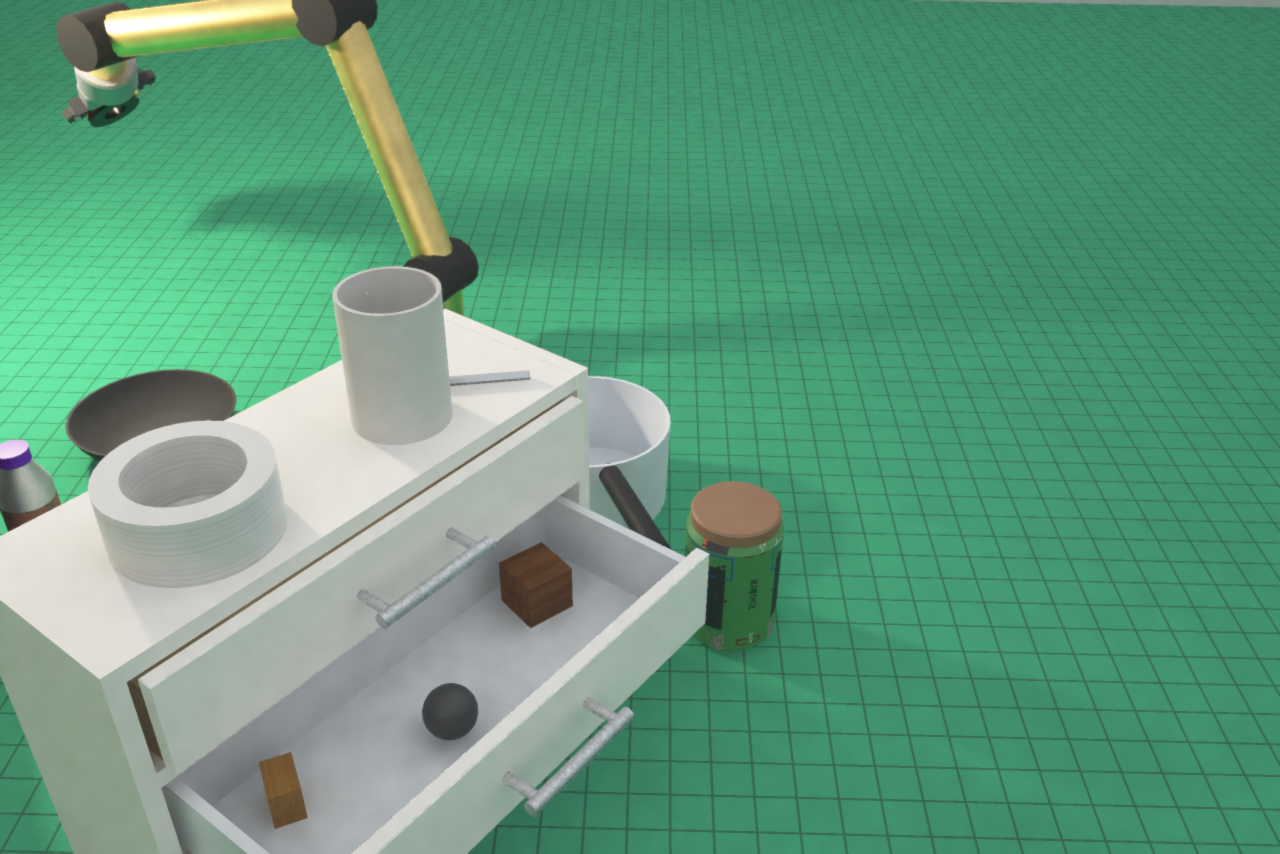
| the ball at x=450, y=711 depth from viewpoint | 815mm |
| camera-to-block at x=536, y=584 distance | 915mm |
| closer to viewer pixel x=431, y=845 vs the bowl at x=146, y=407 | pixel x=431, y=845 |
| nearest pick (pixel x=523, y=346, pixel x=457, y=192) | pixel x=523, y=346 |
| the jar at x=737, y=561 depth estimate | 999mm |
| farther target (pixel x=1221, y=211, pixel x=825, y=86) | pixel x=825, y=86 |
